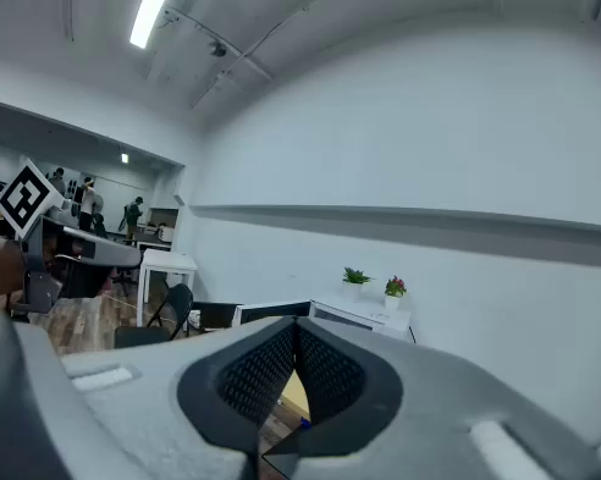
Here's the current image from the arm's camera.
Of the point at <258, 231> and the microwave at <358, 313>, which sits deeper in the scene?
The point at <258, 231>
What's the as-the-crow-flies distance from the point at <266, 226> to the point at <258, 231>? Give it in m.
0.13 m
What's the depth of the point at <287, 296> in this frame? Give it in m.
1.37 m
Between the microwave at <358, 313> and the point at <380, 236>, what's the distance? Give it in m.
0.48 m
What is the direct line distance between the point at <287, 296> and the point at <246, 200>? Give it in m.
0.90 m
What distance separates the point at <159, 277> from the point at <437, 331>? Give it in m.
4.12 m
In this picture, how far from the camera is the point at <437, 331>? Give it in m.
0.75 m
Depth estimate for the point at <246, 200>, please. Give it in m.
1.61 m
